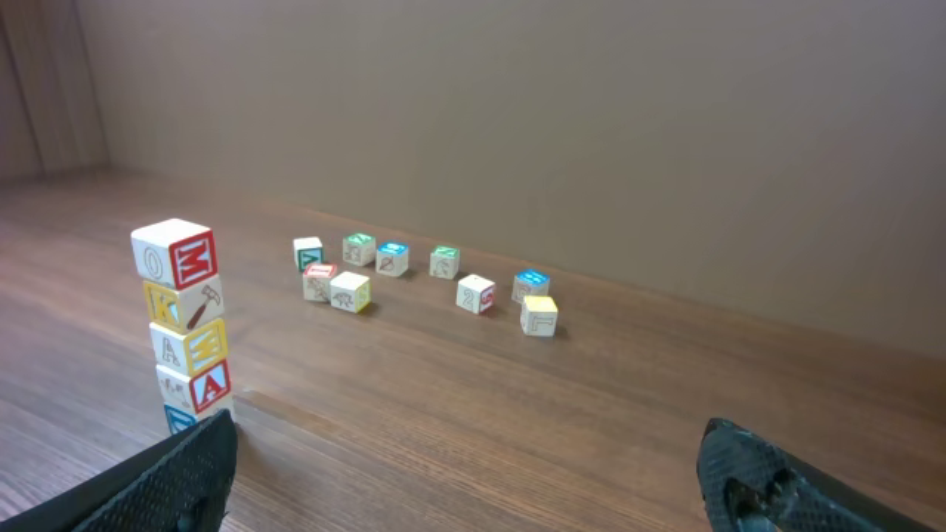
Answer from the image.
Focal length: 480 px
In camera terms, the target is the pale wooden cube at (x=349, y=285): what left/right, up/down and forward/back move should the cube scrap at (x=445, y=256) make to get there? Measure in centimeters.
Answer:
left 9.3 cm / down 3.2 cm / back 9.4 cm
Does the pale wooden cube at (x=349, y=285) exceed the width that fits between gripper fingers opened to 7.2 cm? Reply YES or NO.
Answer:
NO
